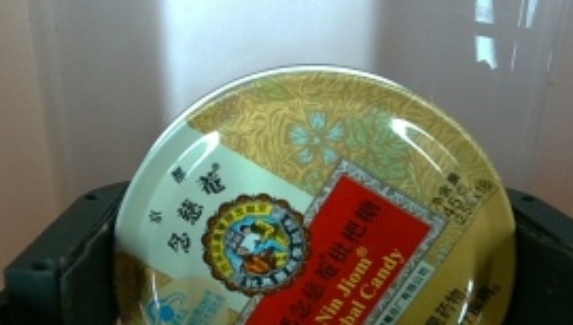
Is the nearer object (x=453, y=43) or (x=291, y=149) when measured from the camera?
(x=291, y=149)

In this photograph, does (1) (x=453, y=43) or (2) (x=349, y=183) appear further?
(1) (x=453, y=43)

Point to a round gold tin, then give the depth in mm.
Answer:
(317, 253), 69 mm

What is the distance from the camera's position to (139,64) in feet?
0.418

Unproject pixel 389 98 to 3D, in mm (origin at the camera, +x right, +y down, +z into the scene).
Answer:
(14, -9, 66)

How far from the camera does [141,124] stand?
13.2 cm

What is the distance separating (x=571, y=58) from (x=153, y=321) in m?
0.125

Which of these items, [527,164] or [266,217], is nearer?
[266,217]

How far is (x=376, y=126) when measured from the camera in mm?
66

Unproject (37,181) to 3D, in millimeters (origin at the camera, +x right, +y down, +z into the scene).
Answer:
(-76, 6, 136)

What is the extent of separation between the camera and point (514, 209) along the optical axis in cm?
8.0

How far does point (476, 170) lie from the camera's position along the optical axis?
0.069m

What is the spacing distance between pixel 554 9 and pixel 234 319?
0.116 m

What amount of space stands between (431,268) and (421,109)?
2.4 centimetres

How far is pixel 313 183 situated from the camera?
0.219ft

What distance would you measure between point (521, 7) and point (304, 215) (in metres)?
0.097

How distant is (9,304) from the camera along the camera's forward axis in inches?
2.35

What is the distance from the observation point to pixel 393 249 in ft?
0.228
